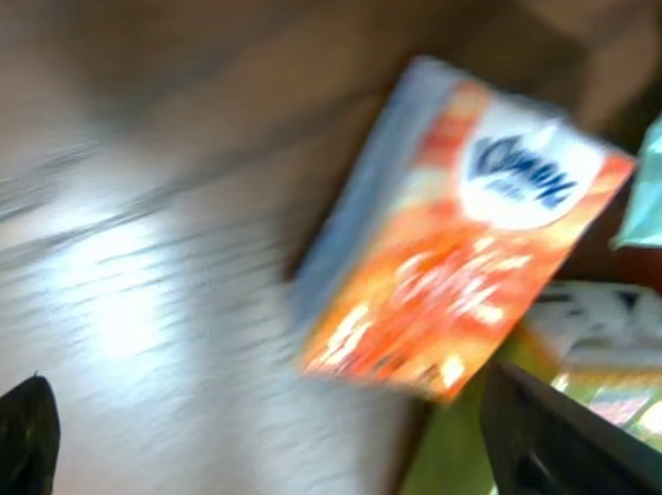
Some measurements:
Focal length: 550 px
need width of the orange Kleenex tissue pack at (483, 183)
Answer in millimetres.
52
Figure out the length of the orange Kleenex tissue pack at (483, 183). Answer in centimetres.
7.5
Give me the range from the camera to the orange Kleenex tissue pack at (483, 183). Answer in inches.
4.6
